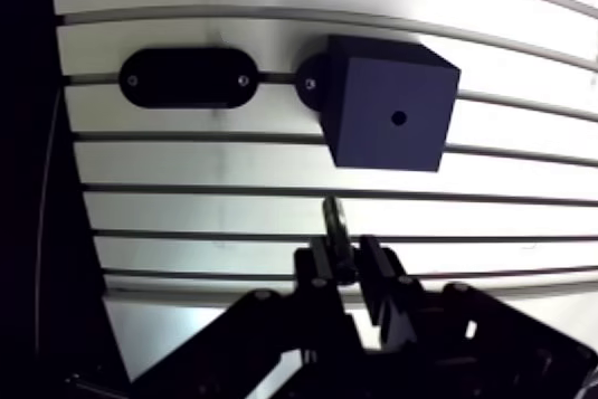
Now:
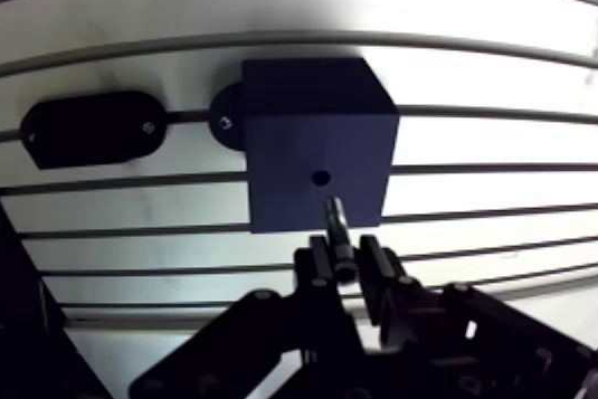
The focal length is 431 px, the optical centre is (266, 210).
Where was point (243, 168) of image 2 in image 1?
[318, 131]
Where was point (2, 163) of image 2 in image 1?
[88, 107]
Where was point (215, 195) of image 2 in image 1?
[287, 156]
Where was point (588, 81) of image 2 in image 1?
[593, 82]
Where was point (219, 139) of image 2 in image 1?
[303, 98]
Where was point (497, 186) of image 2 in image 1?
[520, 172]
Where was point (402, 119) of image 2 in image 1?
hidden
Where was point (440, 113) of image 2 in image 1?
[477, 99]
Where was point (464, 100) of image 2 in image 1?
[496, 89]
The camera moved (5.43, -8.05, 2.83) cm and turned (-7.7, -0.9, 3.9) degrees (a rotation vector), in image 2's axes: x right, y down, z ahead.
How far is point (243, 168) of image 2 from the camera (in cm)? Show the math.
In image 1: (318, 131)
Lens distortion: small
Without the rotation = (318, 131) rotated by (7.7, 0.9, -3.9) degrees = (319, 65)
Shift in y = 65 - 168 = -103 px
Pixels from centre = 65 - 210 = -145 px
Depth = (focal length * move down - pixels from centre * move ahead) / shift = (431 * (-8.05) - (-145) * 2.83) / (-103) = (-3469.55 - (-410.35)) / (-103) = -3059.2 / (-103) = 29.7 cm
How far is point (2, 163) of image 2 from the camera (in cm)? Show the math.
In image 1: (88, 107)
Lens distortion: too large to triangulate
Depth by eye ≈ 27.9 cm
